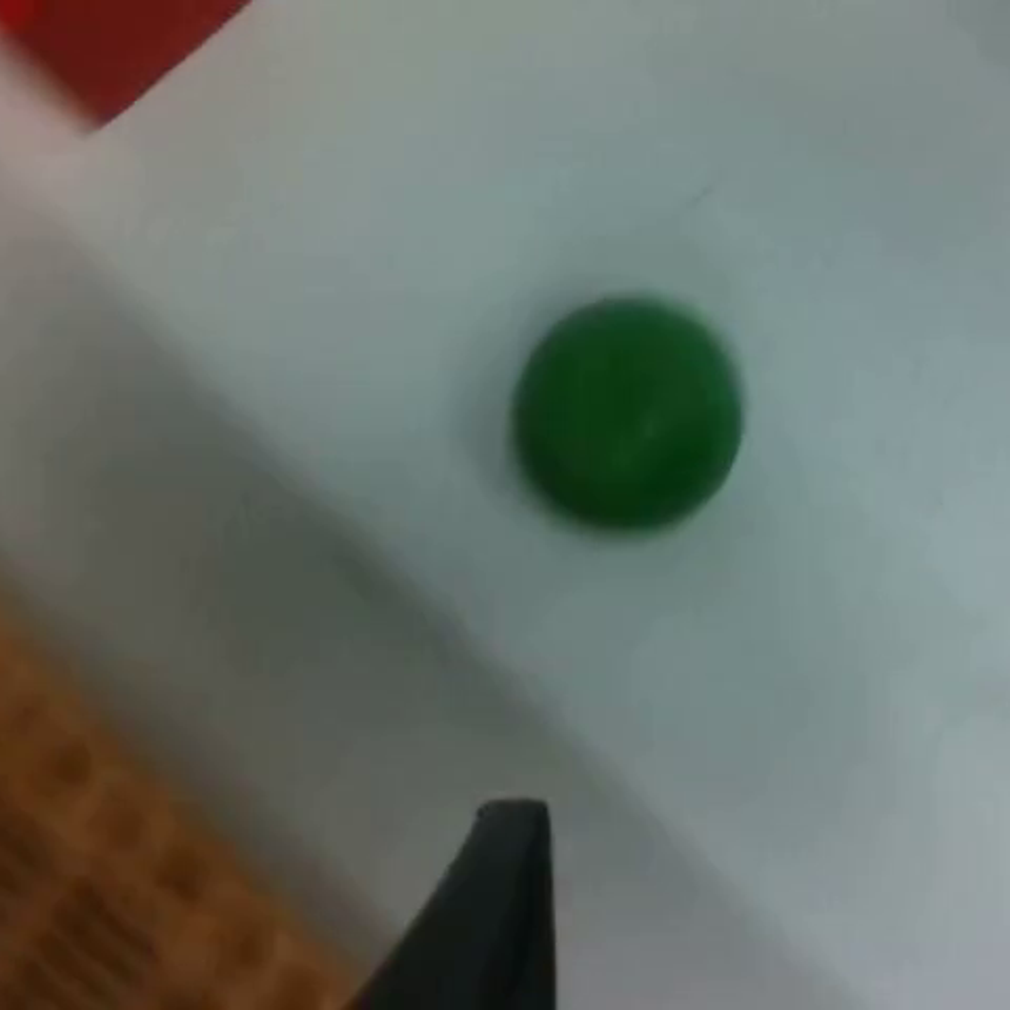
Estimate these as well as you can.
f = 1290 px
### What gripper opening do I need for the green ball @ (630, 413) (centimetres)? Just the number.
4.4

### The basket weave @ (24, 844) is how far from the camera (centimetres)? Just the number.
24.9

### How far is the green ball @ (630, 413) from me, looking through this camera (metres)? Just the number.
0.241

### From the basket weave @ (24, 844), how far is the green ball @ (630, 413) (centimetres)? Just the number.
14.2

